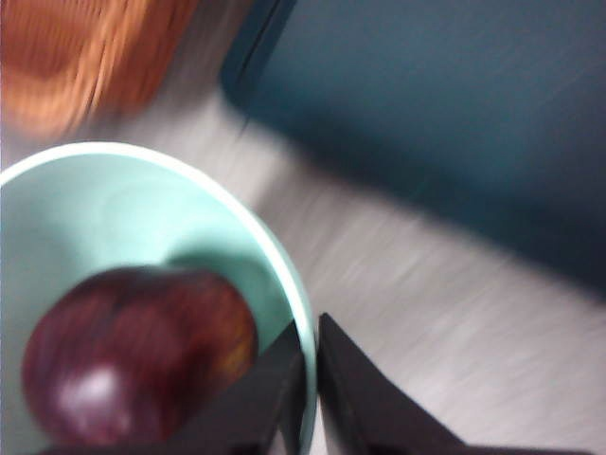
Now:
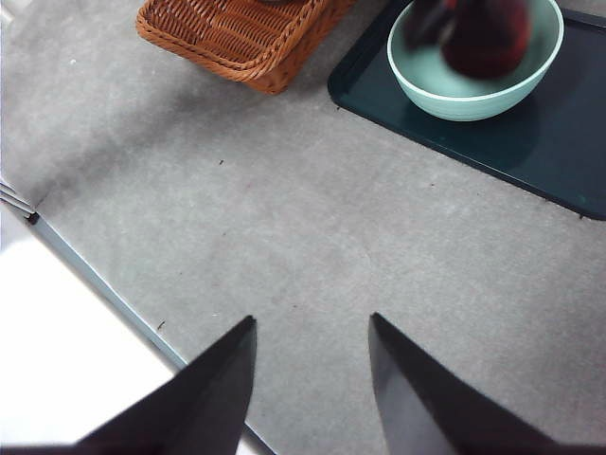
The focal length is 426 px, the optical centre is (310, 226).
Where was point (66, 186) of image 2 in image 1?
out of view
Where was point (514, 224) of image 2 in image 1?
[544, 346]
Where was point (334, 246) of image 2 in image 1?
hidden
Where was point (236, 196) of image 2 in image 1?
hidden
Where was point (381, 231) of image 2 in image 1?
hidden
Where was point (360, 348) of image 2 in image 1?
out of view
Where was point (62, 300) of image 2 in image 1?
out of view
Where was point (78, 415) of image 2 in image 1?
out of view
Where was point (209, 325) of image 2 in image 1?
out of view
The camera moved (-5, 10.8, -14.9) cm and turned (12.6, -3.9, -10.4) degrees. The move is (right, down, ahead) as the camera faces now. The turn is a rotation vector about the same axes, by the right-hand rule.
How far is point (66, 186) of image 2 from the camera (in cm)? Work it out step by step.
In image 1: out of view, so can't triangulate
Depth ≈ 45.9 cm
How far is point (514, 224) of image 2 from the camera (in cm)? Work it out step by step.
In image 1: (544, 346)
Lens distortion: small
Corrected for the turn = (544, 346) rotated by (-12.6, 3.9, 10.4) degrees = (572, 515)
Disparity in y = 515 − 224 = 291 px
Pixels from centre = 515 − 226 = 289 px
Depth = (focal length × move down − pixels from centre × move ahead) / disparity = (426 × 10.8 − 289 × (-14.9)) / 291 = (4600.8 − (-4306.1)) / 291 = 8906.9 / 291 = 30.6 cm
